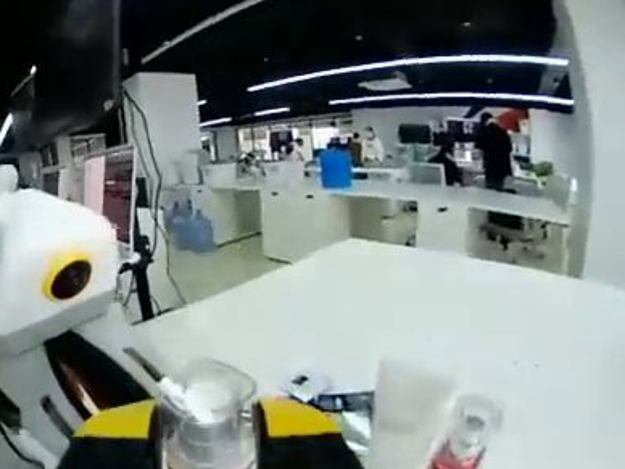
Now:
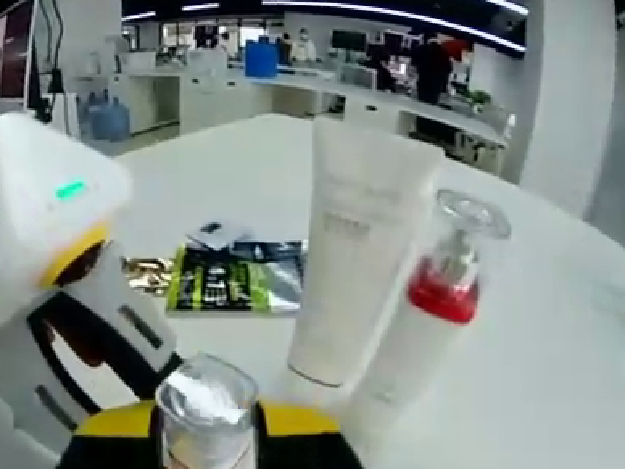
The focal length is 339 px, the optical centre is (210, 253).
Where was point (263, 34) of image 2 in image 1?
[334, 134]
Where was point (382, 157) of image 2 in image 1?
[420, 388]
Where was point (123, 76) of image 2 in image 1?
[205, 188]
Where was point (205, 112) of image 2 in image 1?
[286, 225]
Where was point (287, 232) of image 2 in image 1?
[363, 380]
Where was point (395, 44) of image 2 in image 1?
[457, 130]
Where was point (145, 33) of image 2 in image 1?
[222, 138]
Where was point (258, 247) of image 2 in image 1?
[338, 398]
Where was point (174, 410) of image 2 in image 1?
moved
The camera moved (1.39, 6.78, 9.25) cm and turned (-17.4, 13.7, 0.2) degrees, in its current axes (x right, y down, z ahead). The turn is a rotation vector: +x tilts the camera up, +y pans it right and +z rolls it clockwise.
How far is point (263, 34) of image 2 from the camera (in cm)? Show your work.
In image 1: (334, 134)
Lens distortion: too large to triangulate
Depth by eye ≈ 483.3 cm
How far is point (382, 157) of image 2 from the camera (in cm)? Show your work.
In image 1: (420, 388)
Lens distortion: too large to triangulate
Depth by eye ≈ 12.9 cm
